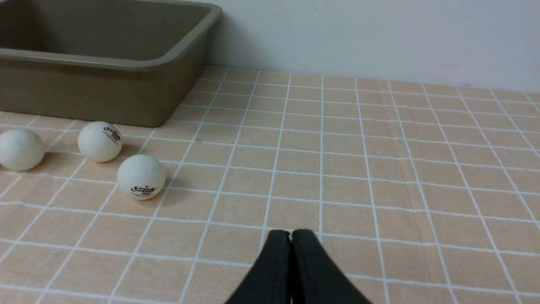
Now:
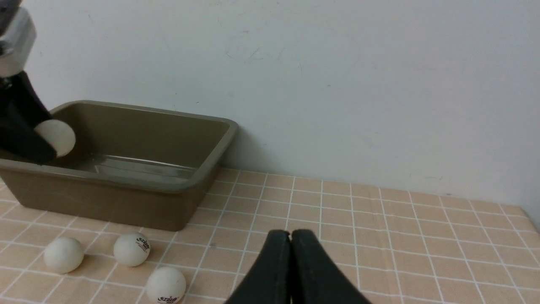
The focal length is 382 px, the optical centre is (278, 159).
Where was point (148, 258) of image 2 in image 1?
[121, 153]
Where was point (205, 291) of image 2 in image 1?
[190, 184]
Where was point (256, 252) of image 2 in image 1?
[249, 146]
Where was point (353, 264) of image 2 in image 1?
[362, 154]
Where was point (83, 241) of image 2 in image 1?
[44, 138]
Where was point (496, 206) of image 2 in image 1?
[521, 95]
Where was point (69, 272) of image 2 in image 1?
[27, 170]
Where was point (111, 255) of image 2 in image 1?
[77, 151]
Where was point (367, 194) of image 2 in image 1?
[375, 88]
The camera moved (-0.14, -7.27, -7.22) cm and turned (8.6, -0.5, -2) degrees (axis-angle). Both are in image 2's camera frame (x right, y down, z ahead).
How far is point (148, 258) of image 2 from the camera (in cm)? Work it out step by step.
In image 1: (121, 153)
Lens distortion: small
Corrected for the turn = (121, 153) rotated by (-8.6, 0.5, 2) degrees = (123, 205)
Disparity in y = 205 − 258 = -53 px
Pixels from centre = 205 − 159 = 46 px
Depth = (focal length × move down − pixels from centre × move ahead) ÷ disparity = (382 × (-7.27) − 46 × (-7.22)) ÷ (-53) = (-2777.14 − (-332.12)) ÷ (-53) = -2445.02 ÷ (-53) = 46.1 cm
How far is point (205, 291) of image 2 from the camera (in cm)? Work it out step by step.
In image 1: (190, 184)
Lens distortion: small
Corrected for the turn = (190, 184) rotated by (-8.6, 0.5, 2) degrees = (190, 239)
Disparity in y = 239 − 291 = -52 px
Pixels from centre = 239 − 159 = 80 px
Depth = (focal length × move down − pixels from centre × move ahead) ÷ disparity = (382 × (-7.27) − 80 × (-7.22)) ÷ (-52) = (-2777.14 − (-577.6)) ÷ (-52) = -2199.54 ÷ (-52) = 42.3 cm
